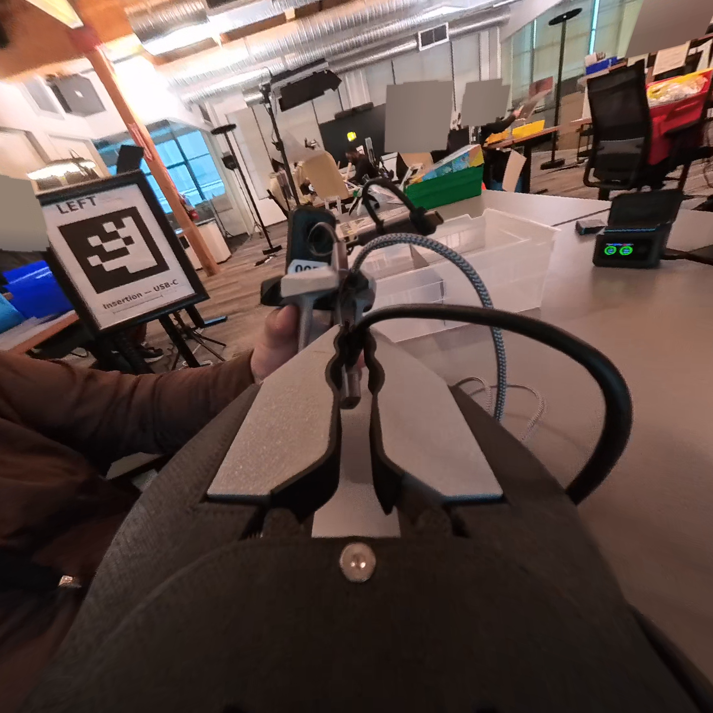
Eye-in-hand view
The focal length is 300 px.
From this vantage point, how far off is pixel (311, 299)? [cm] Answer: Roughly 19.0 centimeters
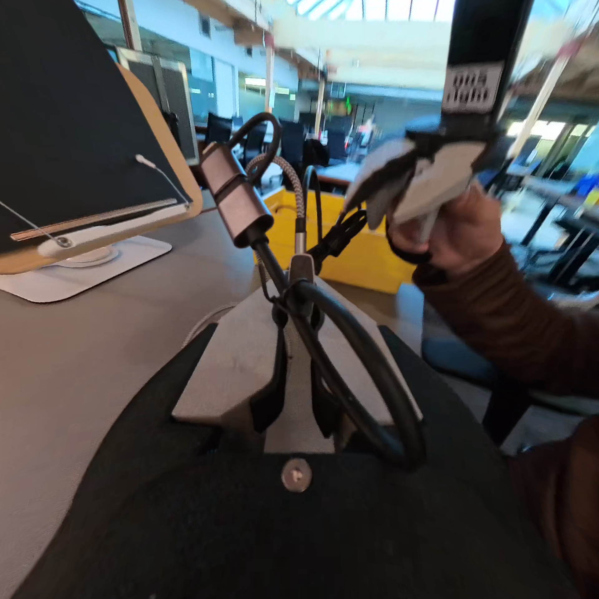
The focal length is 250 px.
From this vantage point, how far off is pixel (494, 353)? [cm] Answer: Roughly 33.2 centimeters
